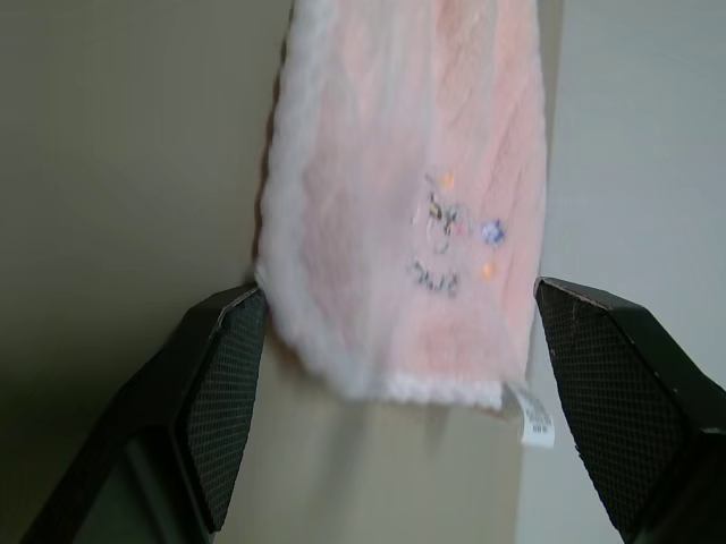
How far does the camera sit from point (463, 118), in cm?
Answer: 17.8 centimeters
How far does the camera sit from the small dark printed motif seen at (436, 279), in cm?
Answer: 17.4 centimeters
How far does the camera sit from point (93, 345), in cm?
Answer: 7.2 centimeters
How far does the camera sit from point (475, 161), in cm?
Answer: 18.9 centimeters
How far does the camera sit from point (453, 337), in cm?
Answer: 17.7 centimeters
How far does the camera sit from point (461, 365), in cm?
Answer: 17.5 centimeters
